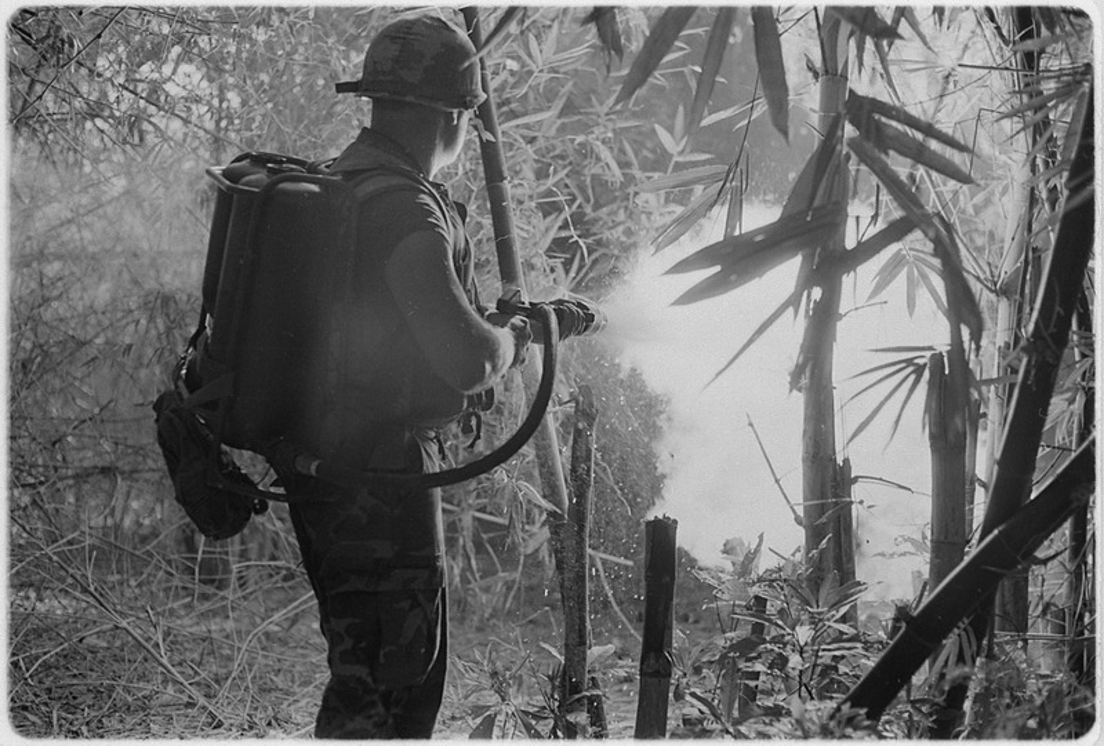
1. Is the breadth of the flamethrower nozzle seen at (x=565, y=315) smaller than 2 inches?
no
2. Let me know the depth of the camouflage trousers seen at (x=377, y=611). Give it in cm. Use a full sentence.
The range from the camera to the camouflage trousers seen at (x=377, y=611) is 340.1 centimeters.
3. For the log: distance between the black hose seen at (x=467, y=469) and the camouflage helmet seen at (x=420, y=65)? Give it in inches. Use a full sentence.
The 3D distance between the black hose seen at (x=467, y=469) and the camouflage helmet seen at (x=420, y=65) comes to 30.4 inches.
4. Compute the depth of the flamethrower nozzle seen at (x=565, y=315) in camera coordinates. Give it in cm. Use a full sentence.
The estimated depth of the flamethrower nozzle seen at (x=565, y=315) from the camera is 348.0 centimeters.
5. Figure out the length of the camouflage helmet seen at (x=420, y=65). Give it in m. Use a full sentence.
Taking its longest dimension, the camouflage helmet seen at (x=420, y=65) measures about 0.266 meters.
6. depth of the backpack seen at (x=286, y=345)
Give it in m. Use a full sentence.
In camera coordinates, the backpack seen at (x=286, y=345) has a depth of 3.346 meters.
